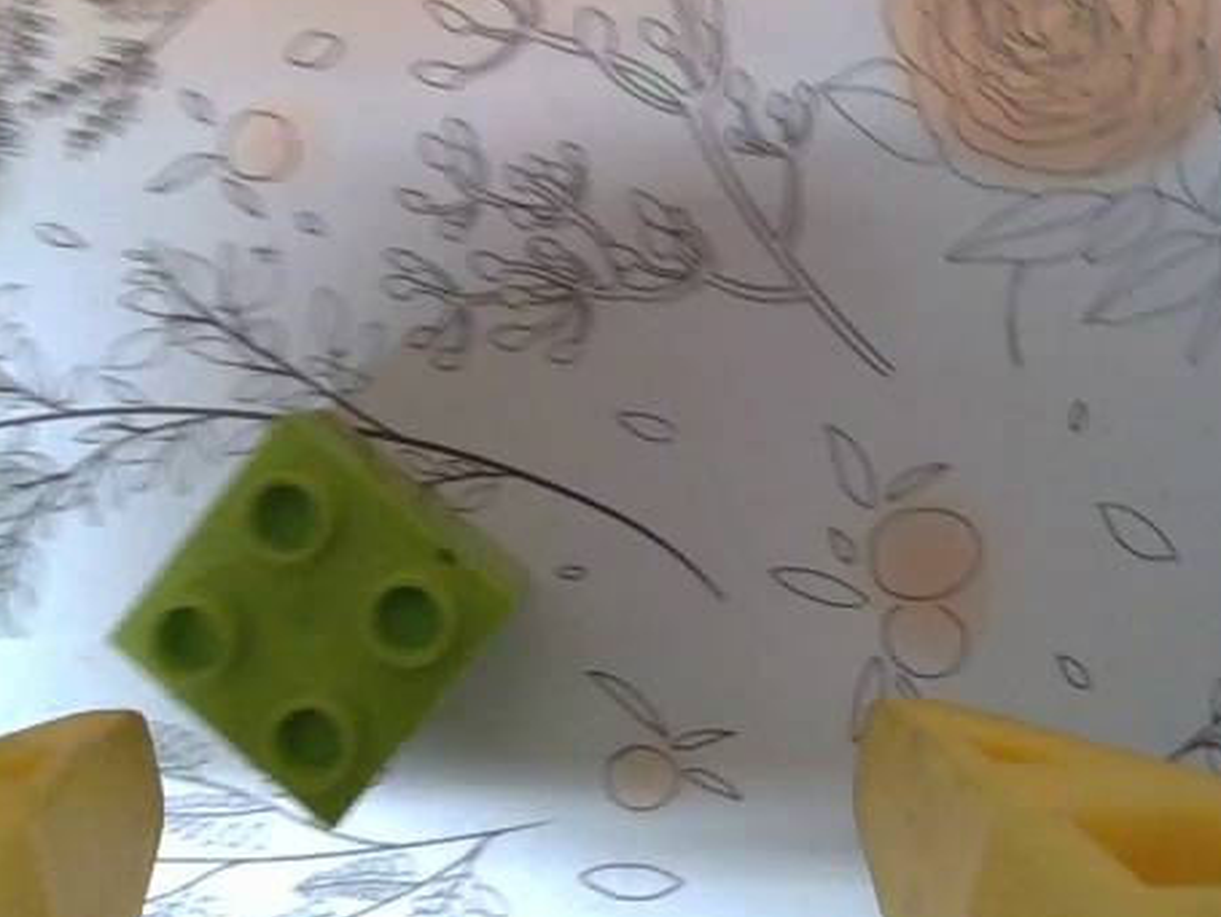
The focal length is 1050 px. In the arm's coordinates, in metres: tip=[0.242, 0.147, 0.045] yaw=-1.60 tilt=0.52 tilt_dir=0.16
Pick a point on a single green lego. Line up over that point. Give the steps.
Single green lego: at (321, 611)
Going straight down, the gripper lands at: (533, 670)
Offset right in the picture: about -0.019 m
Offset up in the picture: about 0.010 m
Picture right, in the arm's axes = (cos(yaw), sin(yaw)) = (cos(-1.60), sin(-1.60)) = (-0.029, -1.000)
Picture up, in the arm's axes = (-sin(yaw), cos(yaw)) = (1.000, -0.029)
Move = offset right * picture right + offset up * picture up = -0.019 * (-0.029, -1.000) + 0.010 * (1.000, -0.029) = (0.011, 0.019) m
Goal = tip + move = (0.242, 0.147) + (0.011, 0.019) = (0.253, 0.166) m
Distance to move = sqrt(0.011^2 + 0.019^2) = 0.022 m
Already lined up (within 0.02 m)? 0.022 >= 0.02, so no
